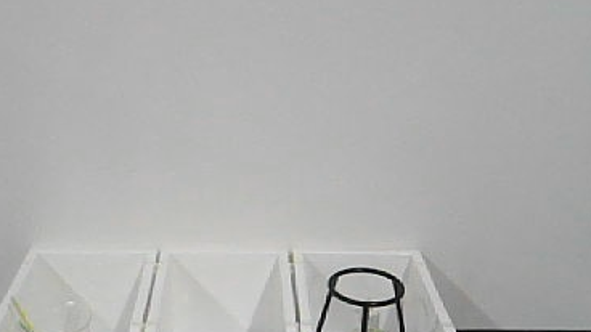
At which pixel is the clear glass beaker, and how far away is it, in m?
(66, 324), 0.971 m
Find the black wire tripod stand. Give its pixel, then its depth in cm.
(334, 295), 95.4 cm
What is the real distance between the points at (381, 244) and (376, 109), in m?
0.164
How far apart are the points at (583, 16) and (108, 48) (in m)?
0.514
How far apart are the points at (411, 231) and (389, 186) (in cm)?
6.4
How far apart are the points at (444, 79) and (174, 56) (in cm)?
29.8
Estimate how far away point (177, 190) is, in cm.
92.7
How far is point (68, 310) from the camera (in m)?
0.966
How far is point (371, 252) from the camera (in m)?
0.947
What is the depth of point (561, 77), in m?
0.879
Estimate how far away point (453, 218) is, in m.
0.938
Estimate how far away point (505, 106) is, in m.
0.888
